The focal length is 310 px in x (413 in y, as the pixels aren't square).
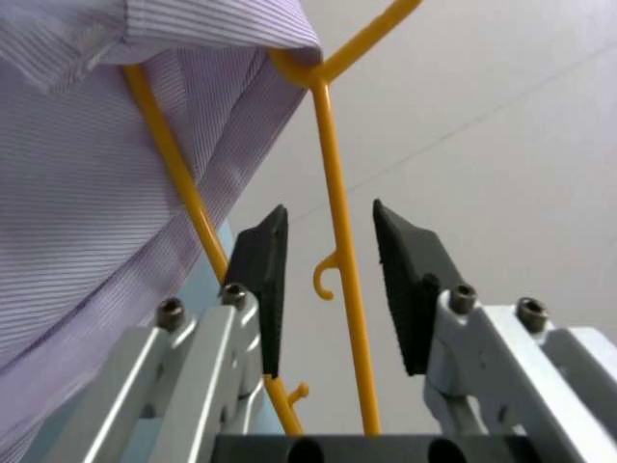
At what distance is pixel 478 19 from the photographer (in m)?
0.726

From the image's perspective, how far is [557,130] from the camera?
2.267 feet

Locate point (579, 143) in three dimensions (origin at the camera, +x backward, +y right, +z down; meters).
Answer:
(-0.683, 0.605, -0.150)

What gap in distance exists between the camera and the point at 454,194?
70.5 cm

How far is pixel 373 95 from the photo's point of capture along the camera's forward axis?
74.9cm

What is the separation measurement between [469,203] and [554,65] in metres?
0.304

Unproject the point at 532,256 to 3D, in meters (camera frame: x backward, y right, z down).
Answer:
(-0.674, 0.494, 0.036)

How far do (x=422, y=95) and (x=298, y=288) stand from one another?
46.1 centimetres

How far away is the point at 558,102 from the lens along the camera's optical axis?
0.694 m

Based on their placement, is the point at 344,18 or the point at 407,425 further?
the point at 344,18

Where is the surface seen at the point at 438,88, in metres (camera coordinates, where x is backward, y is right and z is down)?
(-0.740, 0.315, -0.260)

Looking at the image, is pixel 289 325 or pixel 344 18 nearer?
pixel 289 325

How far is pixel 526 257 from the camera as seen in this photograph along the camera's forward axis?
67.6 cm

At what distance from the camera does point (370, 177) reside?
27.11 inches

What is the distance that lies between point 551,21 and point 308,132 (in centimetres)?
57.8

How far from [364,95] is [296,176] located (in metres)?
0.238

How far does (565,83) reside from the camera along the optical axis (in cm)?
69.3

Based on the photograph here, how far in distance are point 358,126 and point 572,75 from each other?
19.00 inches

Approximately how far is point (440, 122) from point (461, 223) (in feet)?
0.625

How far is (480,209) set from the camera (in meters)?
0.703
